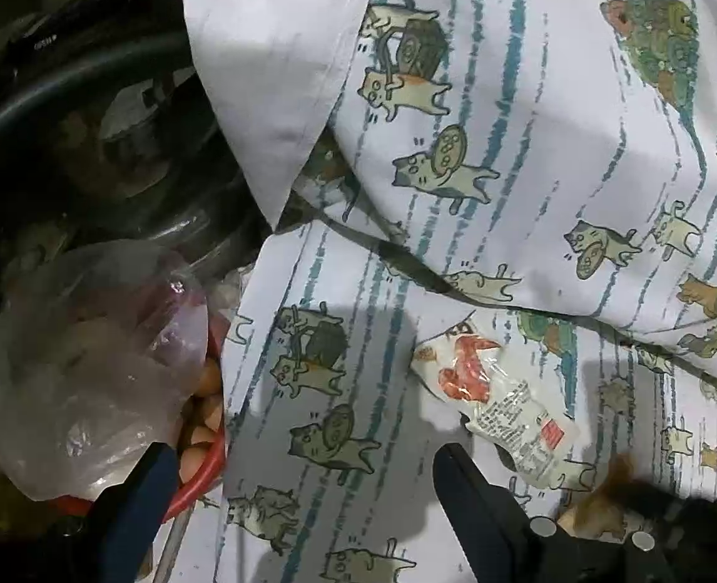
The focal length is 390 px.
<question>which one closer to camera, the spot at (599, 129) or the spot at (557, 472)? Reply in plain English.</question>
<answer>When the spot at (599, 129) and the spot at (557, 472) are compared by distance to the camera, the closer is the spot at (599, 129).</answer>
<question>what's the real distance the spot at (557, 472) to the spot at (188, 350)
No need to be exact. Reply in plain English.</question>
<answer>The direct distance between the spot at (557, 472) and the spot at (188, 350) works out to 12 in.</answer>
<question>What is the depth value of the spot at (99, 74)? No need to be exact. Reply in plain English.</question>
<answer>The z-distance from the camera to the spot at (99, 74) is 4 in.</answer>
